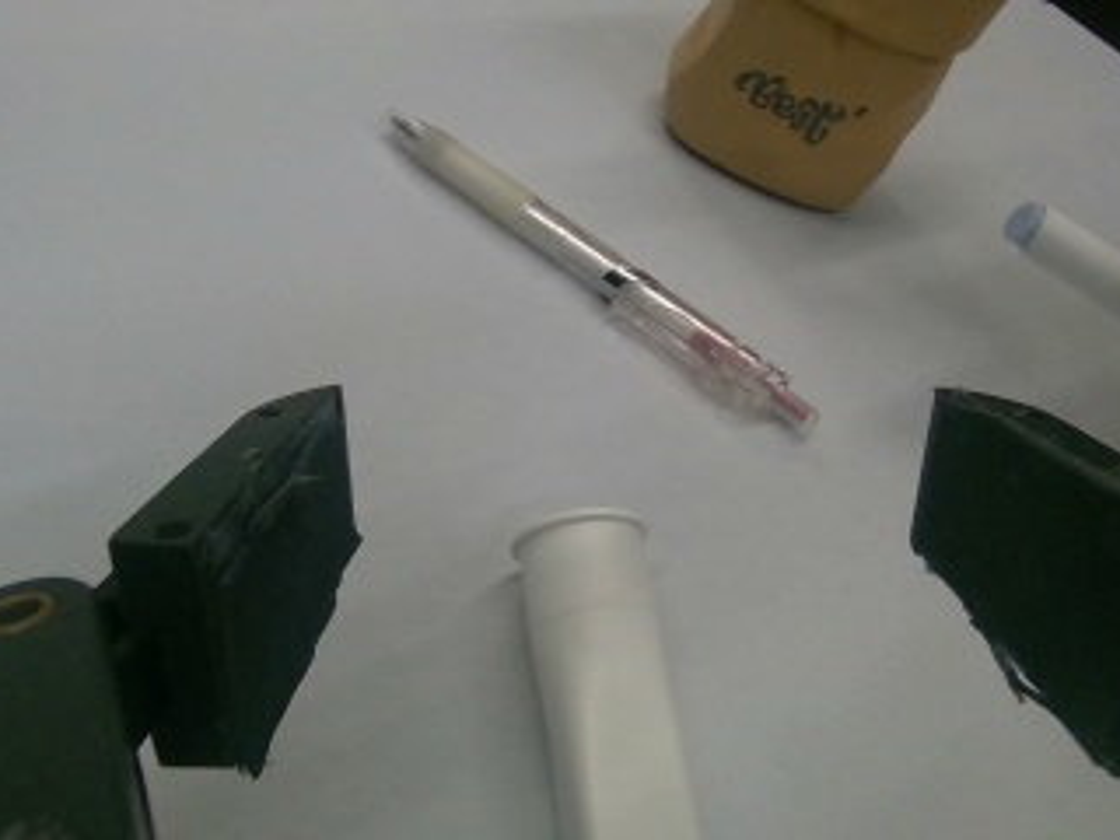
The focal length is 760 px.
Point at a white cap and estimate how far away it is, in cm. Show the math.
Pixel: (603, 673)
Opposite edges: (537, 690), (665, 669)
Span in the image = √((665 − 537)² + (690 − 669)²) = 130 px
Actual span ≈ 2.2 cm
Distance from the camera = focal length × actual span ÷ span in the image = 760 × 2.2 ÷ 130 = 12.9 cm
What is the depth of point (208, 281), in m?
0.181
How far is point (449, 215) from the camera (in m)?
0.215
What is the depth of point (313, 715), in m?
0.132
